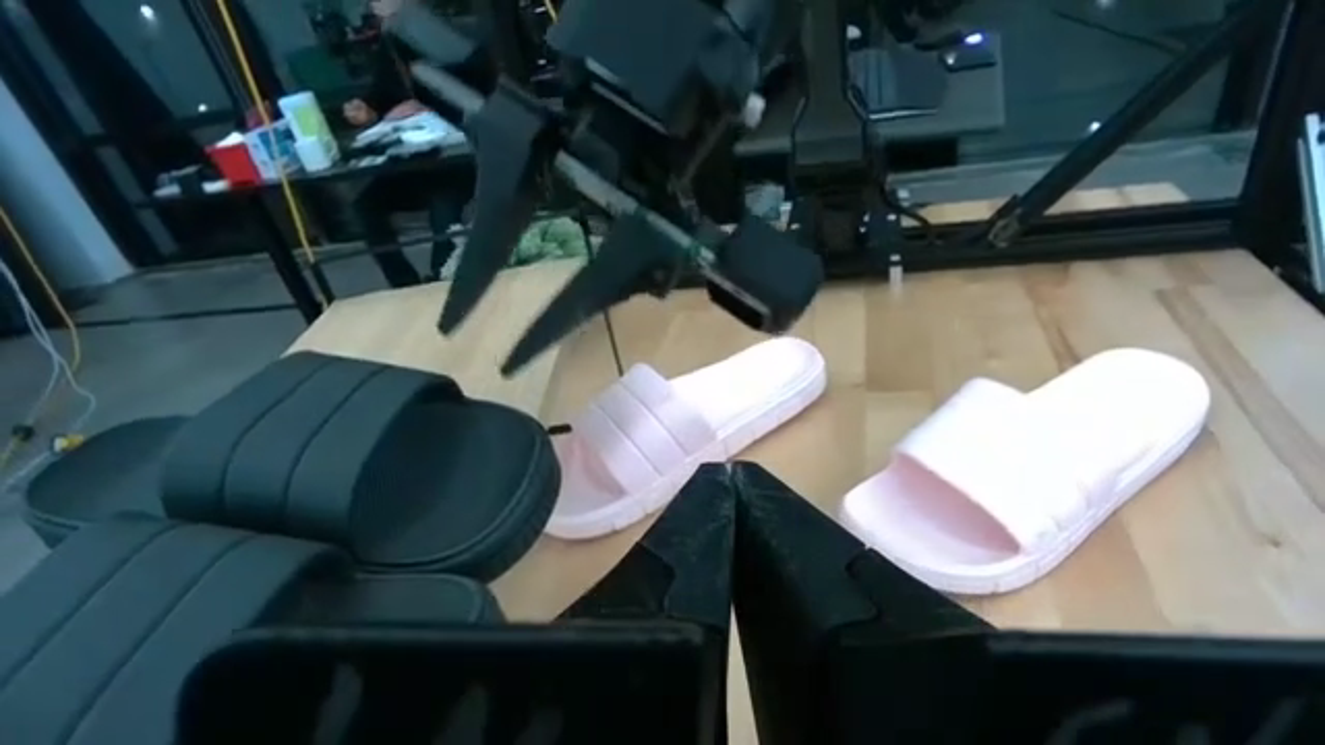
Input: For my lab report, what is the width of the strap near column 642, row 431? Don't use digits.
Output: Seven centimetres
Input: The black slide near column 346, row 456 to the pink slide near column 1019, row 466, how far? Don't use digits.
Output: Thirty-two centimetres
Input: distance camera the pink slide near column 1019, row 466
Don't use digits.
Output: Thirty-five centimetres
